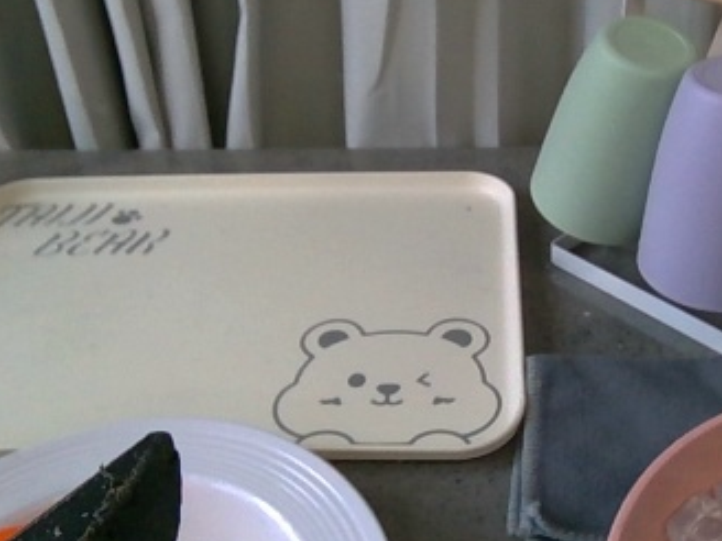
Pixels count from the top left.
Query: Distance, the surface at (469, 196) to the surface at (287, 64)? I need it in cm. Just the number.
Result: 18.0
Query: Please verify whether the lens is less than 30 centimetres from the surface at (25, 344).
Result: nope
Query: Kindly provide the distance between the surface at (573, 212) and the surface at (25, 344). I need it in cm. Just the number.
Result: 31.6
